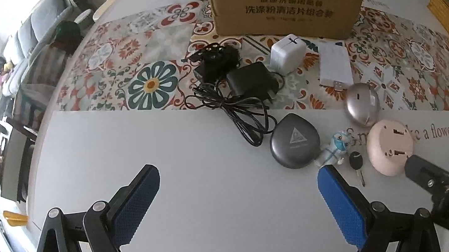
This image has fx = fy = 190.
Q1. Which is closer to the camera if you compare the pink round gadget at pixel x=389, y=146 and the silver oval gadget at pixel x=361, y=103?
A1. pink round gadget

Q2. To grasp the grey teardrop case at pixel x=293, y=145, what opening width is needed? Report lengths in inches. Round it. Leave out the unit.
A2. 2

